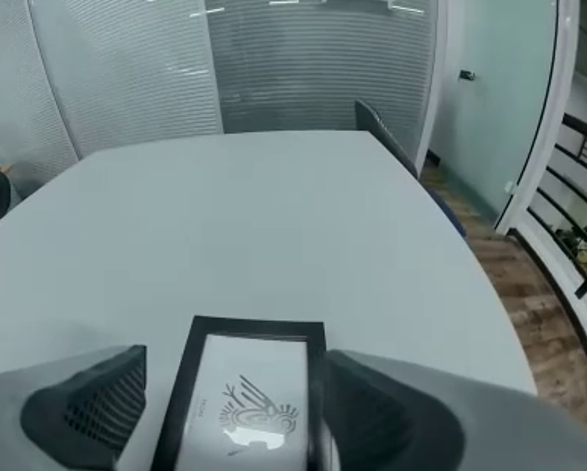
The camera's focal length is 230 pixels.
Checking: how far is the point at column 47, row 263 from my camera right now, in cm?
21.6 cm
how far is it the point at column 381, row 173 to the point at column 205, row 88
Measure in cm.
110.5 cm
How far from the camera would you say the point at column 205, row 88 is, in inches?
42.2 in
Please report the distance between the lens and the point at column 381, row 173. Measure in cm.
47.5 cm
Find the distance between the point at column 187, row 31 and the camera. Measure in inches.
34.1 in
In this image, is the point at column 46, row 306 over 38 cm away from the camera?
no
